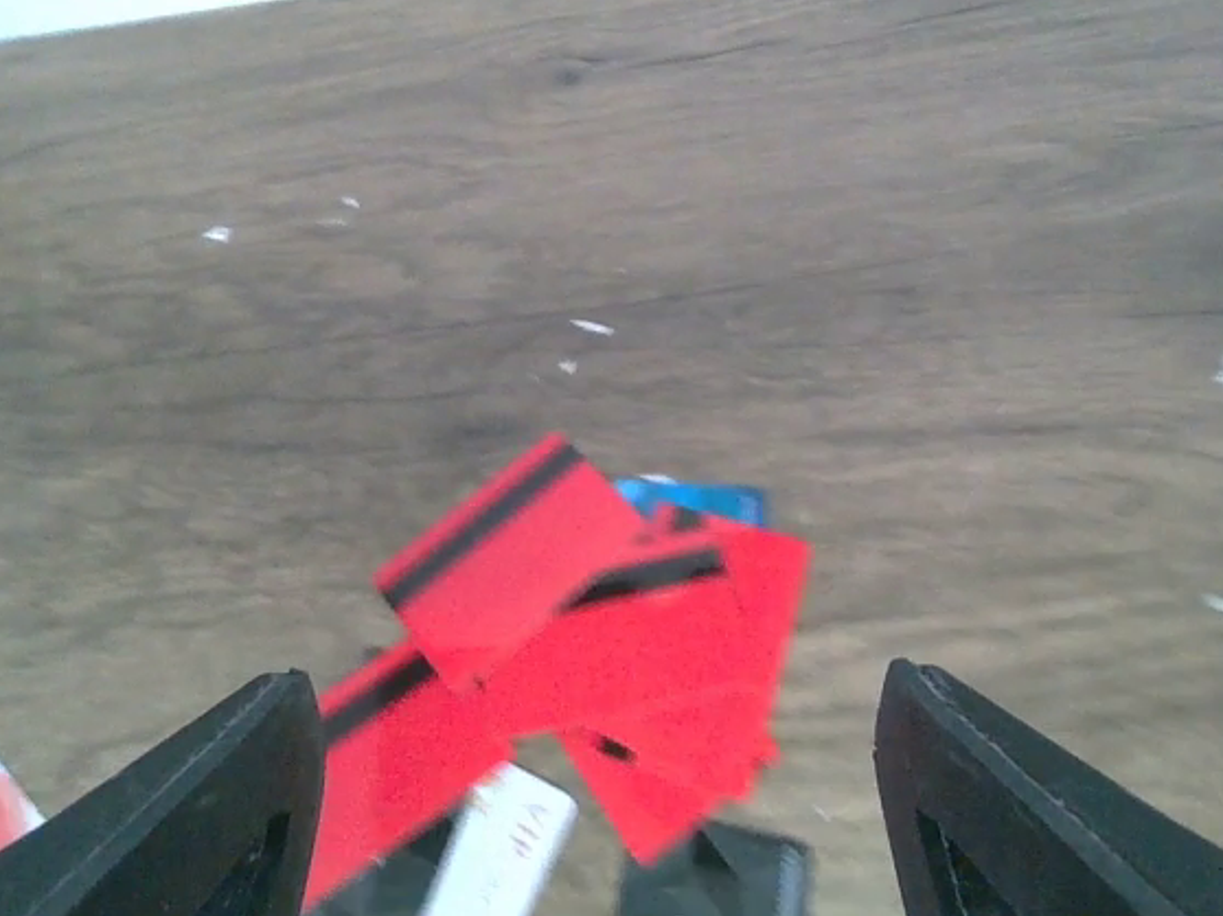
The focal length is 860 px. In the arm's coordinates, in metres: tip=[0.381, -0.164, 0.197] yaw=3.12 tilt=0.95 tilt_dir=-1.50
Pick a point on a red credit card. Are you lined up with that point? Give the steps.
Red credit card: at (492, 570)
Where the gripper would land if lowered straight down: (683, 827)
Offset right in the picture ~ -0.062 m
Offset up in the picture ~ 0.081 m
Picture right, in the arm's axes = (cos(yaw), sin(yaw)) = (cos(3.12), sin(3.12)) = (-1.000, 0.022)
Picture up, in the arm's axes = (-sin(yaw), cos(yaw)) = (-0.022, -1.000)
Move = offset right * picture right + offset up * picture up = -0.062 * (-1.000, 0.022) + 0.081 * (-0.022, -1.000) = (0.060, -0.082) m
Goal = tip + move = (0.381, -0.164) + (0.060, -0.082) = (0.441, -0.246) m
Length of the move = sqrt(0.060**2 + (-0.082)**2) = 0.102 m
Lined up (within 0.02 m)? 0.102 >= 0.02, so no
